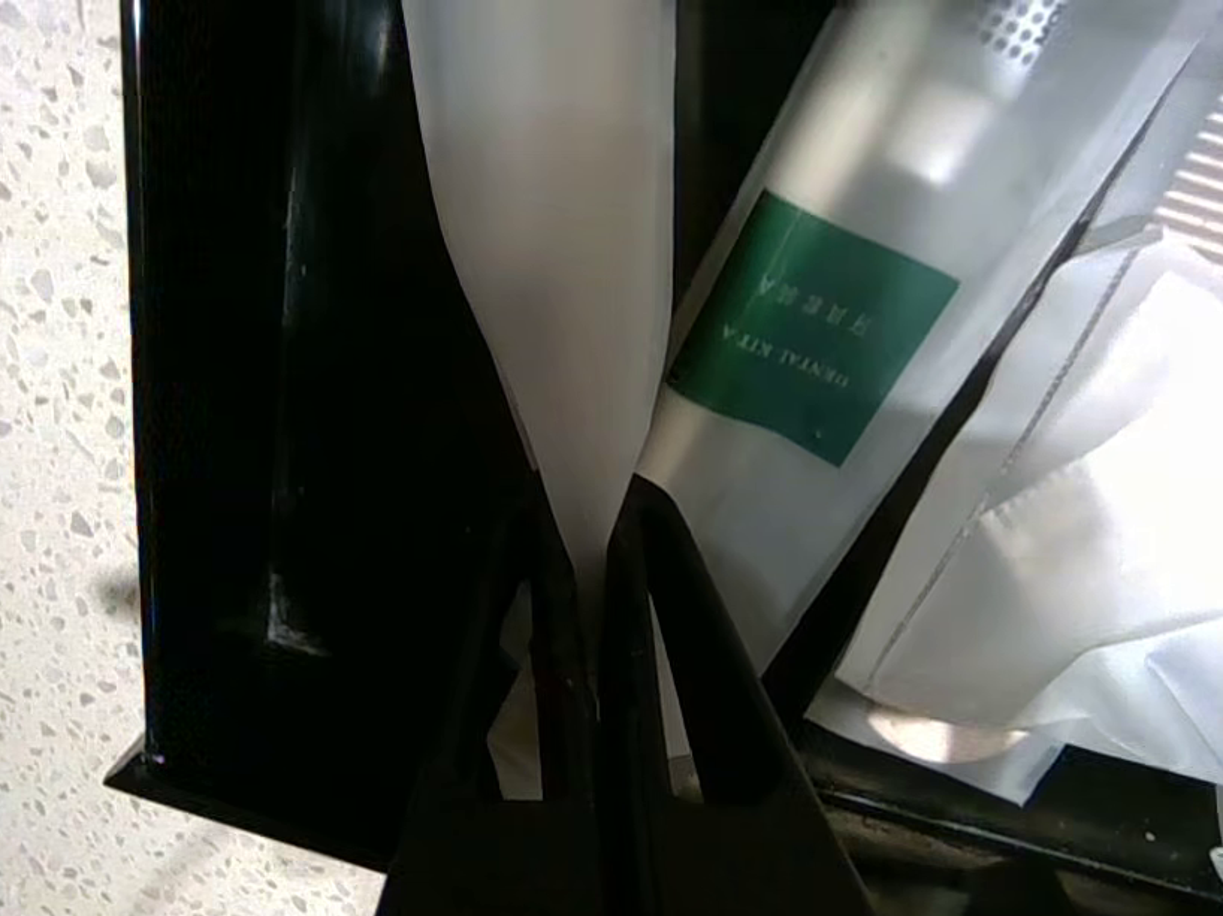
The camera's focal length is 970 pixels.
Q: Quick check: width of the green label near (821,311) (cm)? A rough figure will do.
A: 3 centimeters
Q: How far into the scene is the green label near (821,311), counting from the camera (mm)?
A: 126 millimeters
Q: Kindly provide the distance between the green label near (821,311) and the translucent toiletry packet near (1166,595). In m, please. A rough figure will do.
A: 0.05 meters
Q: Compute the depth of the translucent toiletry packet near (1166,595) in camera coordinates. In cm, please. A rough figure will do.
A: 12 centimeters
